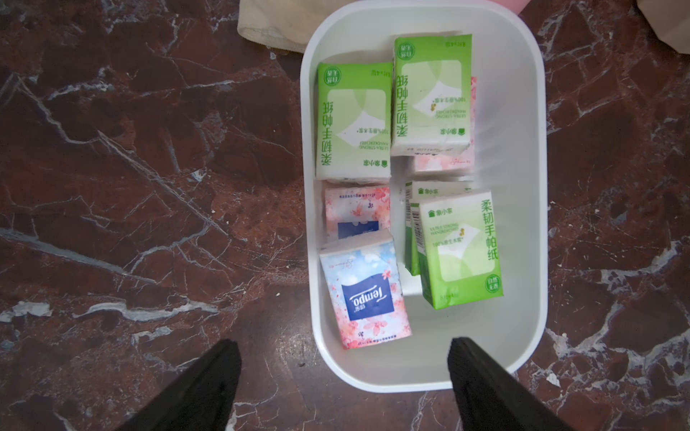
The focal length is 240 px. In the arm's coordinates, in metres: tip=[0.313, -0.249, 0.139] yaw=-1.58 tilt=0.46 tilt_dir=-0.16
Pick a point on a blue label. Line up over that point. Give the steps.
Blue label: at (367, 295)
Where the gripper would land: (335, 289)
Error right in the picture: about 0.023 m
Error up in the picture: about -0.003 m
Picture right, in the arm's axes = (cos(yaw), sin(yaw)) = (cos(-1.58), sin(-1.58)) = (-0.009, -1.000)
Picture up, in the arm's axes = (-sin(yaw), cos(yaw)) = (1.000, -0.009)
Move = error right * picture right + error up * picture up = 0.023 * (-0.009, -1.000) + (-0.003) * (1.000, -0.009) = (-0.003, -0.023) m
New position = tip + move = (0.313, -0.249) + (-0.003, -0.023) = (0.310, -0.272) m
Length of the move = sqrt((-0.003)^2 + (-0.023)^2) = 0.023 m
Lined up before moving (within 0.02 m)? 0.023 >= 0.02, so no
